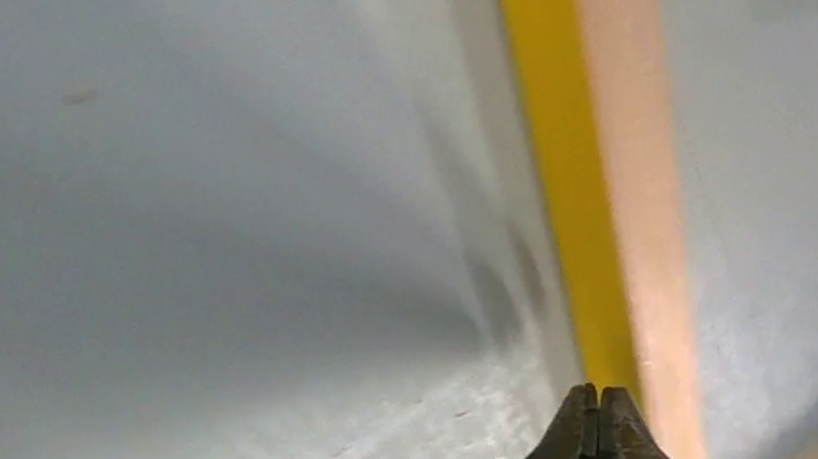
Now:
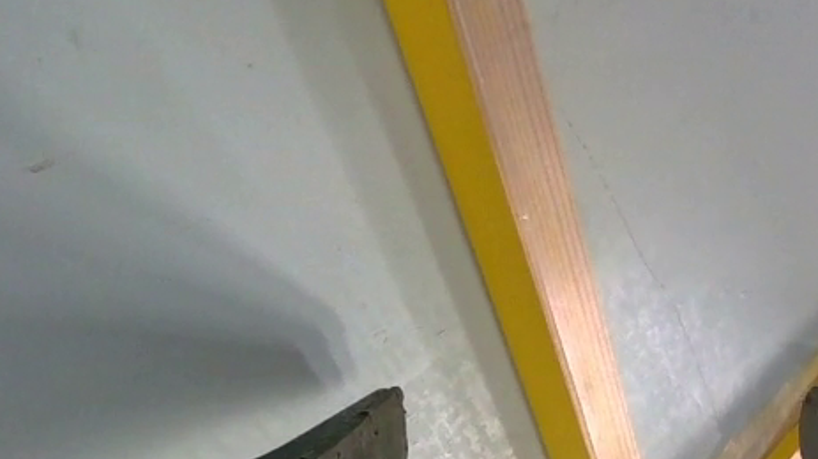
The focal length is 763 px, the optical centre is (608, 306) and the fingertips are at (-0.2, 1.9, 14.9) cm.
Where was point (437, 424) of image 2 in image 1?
[494, 424]
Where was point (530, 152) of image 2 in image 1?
[633, 122]
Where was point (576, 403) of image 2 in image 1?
[648, 396]
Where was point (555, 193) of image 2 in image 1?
[653, 172]
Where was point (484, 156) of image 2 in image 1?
[582, 112]
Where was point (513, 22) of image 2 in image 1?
out of view
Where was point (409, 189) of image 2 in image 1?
[492, 160]
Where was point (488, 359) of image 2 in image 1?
[556, 356]
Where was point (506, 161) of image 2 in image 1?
[605, 125]
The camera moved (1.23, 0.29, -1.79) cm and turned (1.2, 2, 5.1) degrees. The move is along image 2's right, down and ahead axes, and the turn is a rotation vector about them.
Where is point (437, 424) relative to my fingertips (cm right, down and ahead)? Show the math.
Match in image 1: (494, 424)
Lens distortion: small
With the camera's turn undone = (494, 424) rotated by (-1.2, -2, -5.1) degrees = (478, 452)
Shift in x = 478 - 437 = 41 px
Pixels from centre = 478 - 608 = -130 px
Depth = (focal length × move right - pixels from centre × move ahead) / shift = (763 × 1.23 - (-130) × (-1.79)) / 41 = (938.49 - 232.7) / 41 = 705.79 / 41 = 17.2 cm
Right of the camera = (x - centre x) × depth / focal length = (437 - 608) × 17.2 / 763 = -3.9 cm
Down from the camera = (y - centre y) × depth / focal length = (424 - 306) × 17.2 / 763 = 2.7 cm
From the fingertips = (right, down, depth) - fingertips = (-3.9, 2.7, 17.2) - (-0.2, 1.9, 14.9) = (-3.7, 0.8, 2.3) cm
Is that point where the fingertips would close? no
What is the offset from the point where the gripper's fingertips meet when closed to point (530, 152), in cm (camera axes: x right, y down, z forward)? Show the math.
Match in image 1: (633, 122)
Lens distortion: small
With the camera's turn undone = (633, 122) rotated by (-1.2, -2, -5.1) degrees = (591, 139)
Shift in x = 591 - 530 = 61 px
Pixels from centre = 591 - 608 = -17 px
Depth = (focal length × move right - pixels from centre × move ahead) / shift = (763 × 1.23 - (-17) × (-1.79)) / 61 = (938.49 - 30.43) / 61 = 908.06 / 61 = 14.9 cm
Right of the camera = (x - centre x) × depth / focal length = (530 - 608) × 14.9 / 763 = -1.5 cm
Down from the camera = (y - centre y) × depth / focal length = (152 - 306) × 14.9 / 763 = -3.0 cm
From the fingertips = (right, down, depth) - fingertips = (-1.5, -3.0, 14.9) - (-0.2, 1.9, 14.9) = (-1.3, -4.9, 0.0) cm
Is that point where the fingertips would close? no
